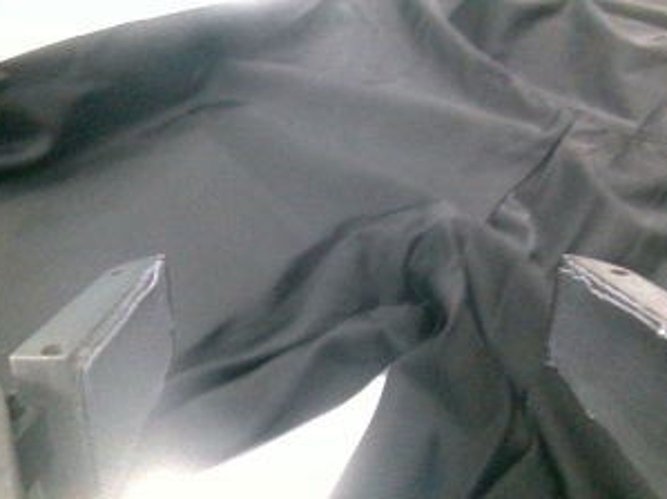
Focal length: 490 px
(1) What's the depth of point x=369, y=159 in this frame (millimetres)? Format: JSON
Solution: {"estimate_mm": 204}
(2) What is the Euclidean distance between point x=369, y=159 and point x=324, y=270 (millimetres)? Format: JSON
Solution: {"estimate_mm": 61}
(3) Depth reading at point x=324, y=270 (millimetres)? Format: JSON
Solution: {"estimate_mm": 169}
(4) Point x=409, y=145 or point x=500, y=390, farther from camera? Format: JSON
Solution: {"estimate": "point x=409, y=145"}
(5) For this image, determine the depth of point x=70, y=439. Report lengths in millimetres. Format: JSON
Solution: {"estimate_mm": 59}
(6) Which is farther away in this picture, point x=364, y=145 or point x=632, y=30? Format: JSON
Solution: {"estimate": "point x=632, y=30"}
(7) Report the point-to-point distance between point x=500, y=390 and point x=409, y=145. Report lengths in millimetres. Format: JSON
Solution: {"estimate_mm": 113}
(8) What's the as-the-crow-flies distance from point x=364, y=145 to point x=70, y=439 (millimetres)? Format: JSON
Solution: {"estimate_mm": 171}
